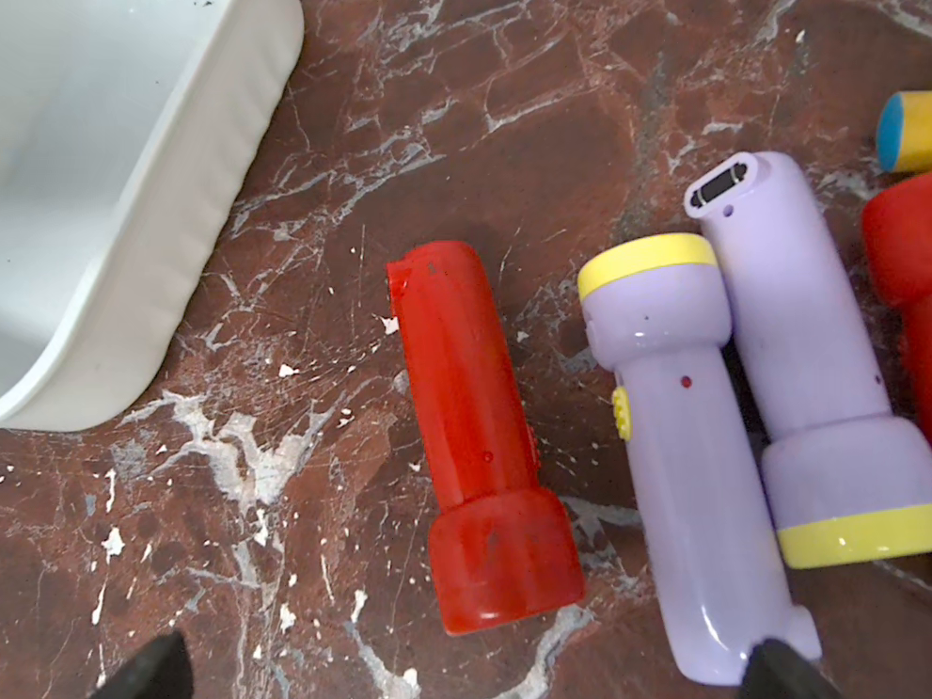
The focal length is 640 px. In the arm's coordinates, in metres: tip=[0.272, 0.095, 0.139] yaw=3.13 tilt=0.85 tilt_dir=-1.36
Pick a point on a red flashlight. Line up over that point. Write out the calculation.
Red flashlight: at (502, 540)
Where the gripper would land: (538, 616)
Offset right in the picture ≈ -0.009 m
Offset up in the picture ≈ 0.018 m
Picture right, in the arm's axes = (cos(yaw), sin(yaw)) = (cos(3.13), sin(3.13)) = (-1.000, 0.012)
Picture up, in the arm's axes = (-sin(yaw), cos(yaw)) = (-0.012, -1.000)
Move = offset right × picture right + offset up × picture up = -0.009 × (-1.000, 0.012) + 0.018 × (-0.012, -1.000) = (0.009, -0.018) m
Target = tip + move = (0.272, 0.095) + (0.009, -0.018) = (0.281, 0.077) m
Distance to move = √(0.009² + (-0.018)²) = 0.02012 m
Lined up to begin with (within 0.02 m)? 0.02012 ≥ 0.02, so no
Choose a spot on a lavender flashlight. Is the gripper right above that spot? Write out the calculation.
Lavender flashlight: at (860, 497)
Where the gripper would land: (538, 616)
Offset right in the picture ≈ 0.087 m
Offset up in the picture ≈ 0.029 m
Picture right, in the arm's axes = (cos(yaw), sin(yaw)) = (cos(3.13), sin(3.13)) = (-1.000, 0.012)
Picture up, in the arm's axes = (-sin(yaw), cos(yaw)) = (-0.012, -1.000)
Move = offset right × picture right + offset up × picture up = 0.087 × (-1.000, 0.012) + 0.029 × (-0.012, -1.000) = (-0.087, -0.028) m
Target = tip + move = (0.272, 0.095) + (-0.087, -0.028) = (0.185, 0.067) m
Distance to move = √((-0.087)² + (-0.028)²) = 0.091 m
Lined up (within 0.02 m)? 0.091 ≥ 0.02, so no
